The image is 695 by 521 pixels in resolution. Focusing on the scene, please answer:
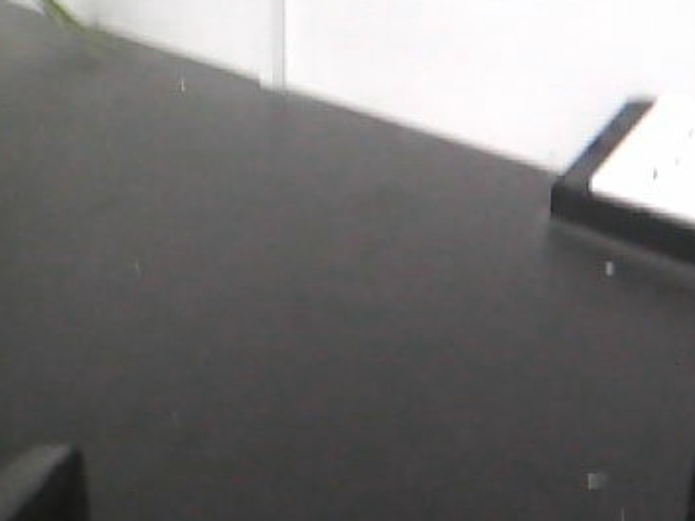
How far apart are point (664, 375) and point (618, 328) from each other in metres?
0.050

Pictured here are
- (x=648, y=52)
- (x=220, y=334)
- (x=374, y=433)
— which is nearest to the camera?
(x=374, y=433)

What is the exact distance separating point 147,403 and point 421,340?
138 millimetres

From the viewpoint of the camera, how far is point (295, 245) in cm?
60.3

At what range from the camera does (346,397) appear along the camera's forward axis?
43.5 cm

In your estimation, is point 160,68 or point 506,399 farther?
point 160,68

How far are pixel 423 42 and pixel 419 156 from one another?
123 millimetres

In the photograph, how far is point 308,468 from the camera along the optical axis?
0.384 m

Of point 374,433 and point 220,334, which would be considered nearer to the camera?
point 374,433

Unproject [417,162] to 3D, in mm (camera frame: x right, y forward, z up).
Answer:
(55, 767, 77)

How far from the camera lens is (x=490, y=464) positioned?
0.385 meters

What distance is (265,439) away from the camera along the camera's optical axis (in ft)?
1.322

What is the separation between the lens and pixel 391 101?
2.928ft

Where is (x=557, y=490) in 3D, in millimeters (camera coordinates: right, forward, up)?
(81, 369, -88)

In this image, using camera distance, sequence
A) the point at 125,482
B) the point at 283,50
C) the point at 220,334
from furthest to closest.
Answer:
the point at 283,50 → the point at 220,334 → the point at 125,482

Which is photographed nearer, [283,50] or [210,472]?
[210,472]

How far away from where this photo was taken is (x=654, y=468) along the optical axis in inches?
15.06

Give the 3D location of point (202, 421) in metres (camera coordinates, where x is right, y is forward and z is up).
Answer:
(-0.062, 0.416, -0.069)

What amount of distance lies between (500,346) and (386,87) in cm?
46.2

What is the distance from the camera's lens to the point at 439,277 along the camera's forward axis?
1.833 feet

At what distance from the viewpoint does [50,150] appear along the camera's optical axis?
2.574 ft

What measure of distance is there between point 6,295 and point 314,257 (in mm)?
173

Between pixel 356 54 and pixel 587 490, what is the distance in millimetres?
621
